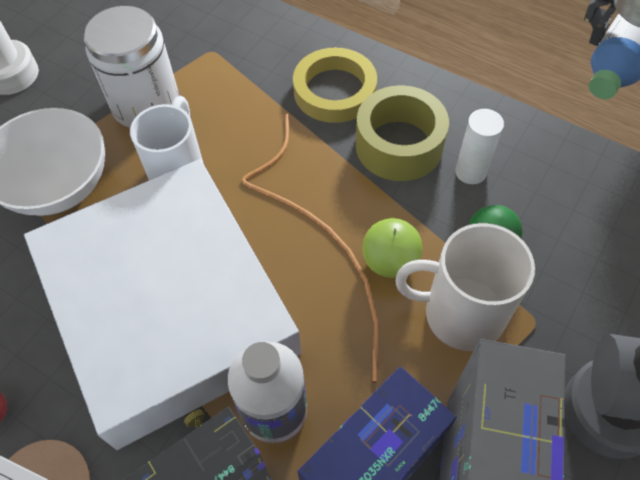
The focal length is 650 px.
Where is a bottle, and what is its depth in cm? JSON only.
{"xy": [269, 391], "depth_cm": 52.4}
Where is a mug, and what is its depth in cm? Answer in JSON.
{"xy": [481, 276], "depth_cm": 68.3}
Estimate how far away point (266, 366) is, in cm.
51.0
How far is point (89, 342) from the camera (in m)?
0.608
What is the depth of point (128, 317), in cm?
62.0
